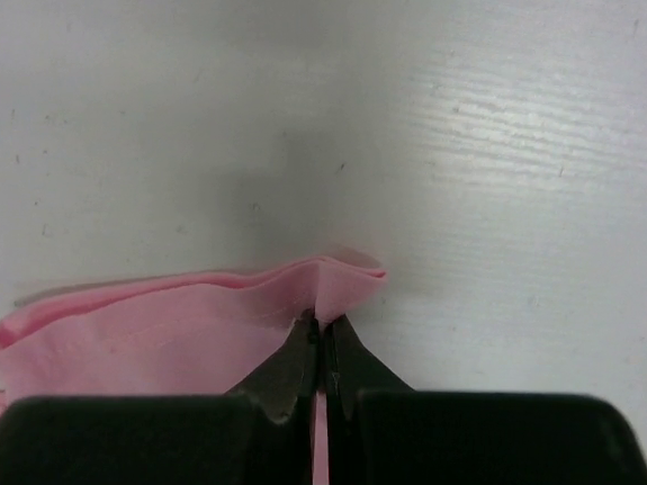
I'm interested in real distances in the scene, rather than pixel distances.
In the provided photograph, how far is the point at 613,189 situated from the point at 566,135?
0.022 m

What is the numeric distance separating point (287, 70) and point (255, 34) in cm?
1.2

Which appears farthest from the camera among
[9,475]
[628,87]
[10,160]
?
[10,160]

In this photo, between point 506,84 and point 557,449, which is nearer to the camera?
point 557,449

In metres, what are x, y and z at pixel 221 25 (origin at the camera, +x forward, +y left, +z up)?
(0.119, 0.028, 0.058)

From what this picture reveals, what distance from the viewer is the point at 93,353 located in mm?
155

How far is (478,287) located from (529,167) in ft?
0.130

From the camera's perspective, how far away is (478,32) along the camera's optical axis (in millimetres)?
115

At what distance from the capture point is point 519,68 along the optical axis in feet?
0.383

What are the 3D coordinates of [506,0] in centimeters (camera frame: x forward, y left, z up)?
(11.2, -4.6, 6.1)

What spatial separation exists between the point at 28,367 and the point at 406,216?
144mm

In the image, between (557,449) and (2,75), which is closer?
(557,449)

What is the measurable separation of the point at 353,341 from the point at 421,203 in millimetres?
47

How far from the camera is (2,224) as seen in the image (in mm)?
147

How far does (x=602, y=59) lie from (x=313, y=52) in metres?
0.075

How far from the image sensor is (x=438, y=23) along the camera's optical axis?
4.52 inches

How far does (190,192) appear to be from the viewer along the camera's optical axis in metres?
0.137

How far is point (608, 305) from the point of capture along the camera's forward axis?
0.138 meters

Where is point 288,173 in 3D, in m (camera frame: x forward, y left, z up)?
(0.132, 0.010, 0.020)

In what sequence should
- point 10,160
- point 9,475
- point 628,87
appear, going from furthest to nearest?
1. point 10,160
2. point 628,87
3. point 9,475

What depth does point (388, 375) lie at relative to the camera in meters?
0.089

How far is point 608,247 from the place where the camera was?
132mm

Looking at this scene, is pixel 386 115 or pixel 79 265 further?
pixel 79 265
